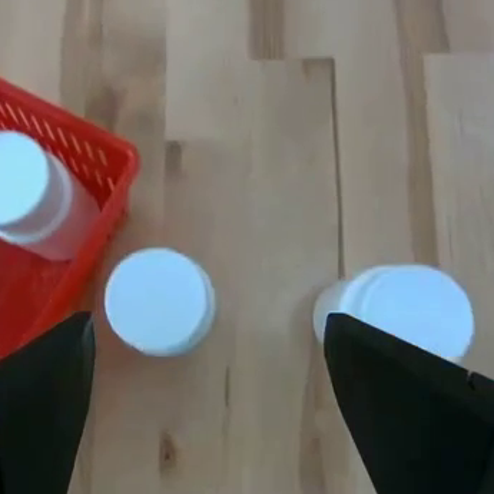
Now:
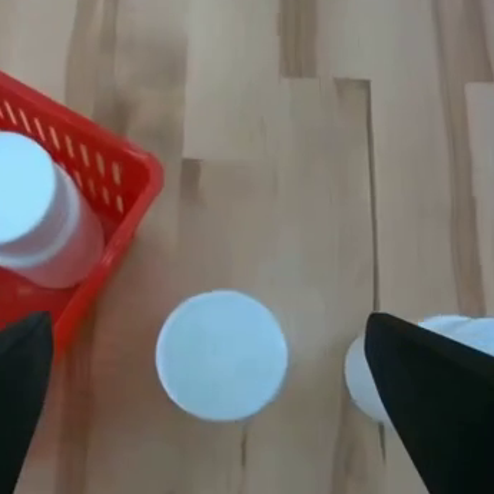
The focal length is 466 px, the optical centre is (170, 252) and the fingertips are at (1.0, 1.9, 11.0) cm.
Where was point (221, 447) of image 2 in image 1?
[208, 389]
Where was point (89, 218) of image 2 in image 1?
[82, 197]
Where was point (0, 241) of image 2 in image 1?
[8, 222]
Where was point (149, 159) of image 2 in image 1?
[128, 147]
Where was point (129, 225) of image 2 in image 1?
[115, 203]
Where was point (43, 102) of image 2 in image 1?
[38, 104]
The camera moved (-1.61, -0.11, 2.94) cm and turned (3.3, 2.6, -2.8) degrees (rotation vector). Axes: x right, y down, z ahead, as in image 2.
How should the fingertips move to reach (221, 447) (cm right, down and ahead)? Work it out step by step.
Match in image 1: (208, 389)
Lens distortion: small
With the camera's turn undone = (208, 389) rotated by (-3.3, -2.6, 2.8) degrees = (180, 420)
Disparity in x = 180 - 221 = -41 px
Pixels from centre = 180 - 170 = 10 px
Depth = (focal length * move right - pixels from centre * move ahead) / disparity = (466 * (-1.61) - 10 * 2.94) / (-41) = (-750.26 - 29.4) / (-41) = -779.66 / (-41) = 19.0 cm
Right of the camera = (x - centre x) * depth / focal length = (221 - 170) * 19.0 / 466 = 2.1 cm
Down from the camera = (y - centre y) * depth / focal length = (447 - 252) * 19.0 / 466 = 8.0 cm
From the fingertips = (right, down, depth) - fingertips = (2.1, 8.0, 19.0) - (1.0, 1.9, 11.0) = (1.1, 6.1, 8.0) cm
Is that point where the fingertips would close? no
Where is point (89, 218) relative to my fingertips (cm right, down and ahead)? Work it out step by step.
Match in image 1: (82, 197)
Lens distortion: small
With the camera's turn undone = (82, 197) rotated by (-3.3, -2.6, 2.8) degrees = (63, 219)
Disparity in x = 63 - 89 = -26 px
Pixels from centre = 63 - 170 = -107 px
Depth = (focal length * move right - pixels from centre * move ahead) / disparity = (466 * (-1.61) - (-107) * 2.94) / (-26) = (-750.26 - (-314.58)) / (-26) = -435.68 / (-26) = 16.8 cm
Right of the camera = (x - centre x) * depth / focal length = (89 - 170) * 16.8 / 466 = -2.9 cm
Down from the camera = (y - centre y) * depth / focal length = (218 - 252) * 16.8 / 466 = -1.2 cm
From the fingertips = (right, down, depth) - fingertips = (-2.9, -1.2, 16.8) - (1.0, 1.9, 11.0) = (-3.9, -3.1, 5.8) cm
Is that point where the fingertips would close? no
